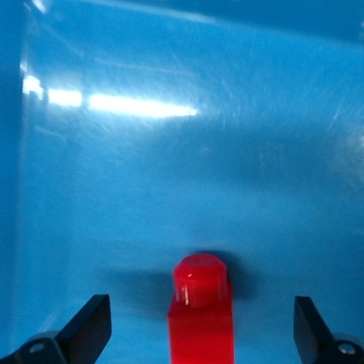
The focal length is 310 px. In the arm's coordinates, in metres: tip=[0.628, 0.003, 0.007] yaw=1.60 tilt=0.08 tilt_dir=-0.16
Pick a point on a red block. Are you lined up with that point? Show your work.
Red block: at (201, 327)
Where the gripper would land: (202, 315)
Error right in the picture ≈ 0.001 m
Error up in the picture ≈ 0.004 m
Picture right, in the arm's axes = (cos(yaw), sin(yaw)) = (cos(1.60), sin(1.60)) = (-0.029, 1.000)
Picture up, in the arm's axes = (-sin(yaw), cos(yaw)) = (-1.000, -0.029)
Move = error right · picture right + error up · picture up = 0.001 · (-0.029, 1.000) + 0.004 · (-1.000, -0.029) = (-0.004, 0.001) m
Goal = tip + move = (0.628, 0.003) + (-0.004, 0.001) = (0.624, 0.004) m
Length of the move = √((-0.004)² + 0.001²) = 0.004 m
Lined up (within 0.02 m)? 0.004 < 0.02, so yes
